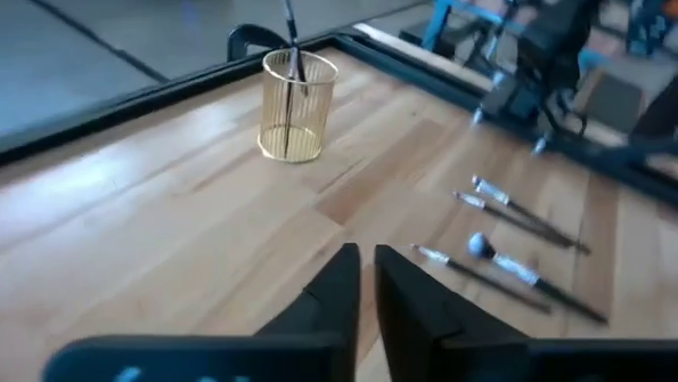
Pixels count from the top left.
**Question:** Report the depth value at the cup at x=293, y=59. Report lengths in mm.
**Answer:** Roughly 388 mm.

**Question:** In this picture, how far from the camera is the surface at x=25, y=17? Report lengths in mm.
**Answer:** Close to 2091 mm.

**Question:** From the surface at x=555, y=229, how far is the cup at x=293, y=59? Report lengths in mm.
**Answer:** Approximately 365 mm.

**Question:** The surface at x=468, y=9 and the surface at x=150, y=112: which is further from the camera?
**Answer:** That's the surface at x=468, y=9.

**Question:** Find the depth of the surface at x=643, y=187. Report lengths in mm.
**Answer:** The surface at x=643, y=187 sits about 546 mm away.

**Question:** If I'm looking through this camera, how far away is the surface at x=268, y=213? Report lengths in mm.
**Answer:** 369 mm, roughly.

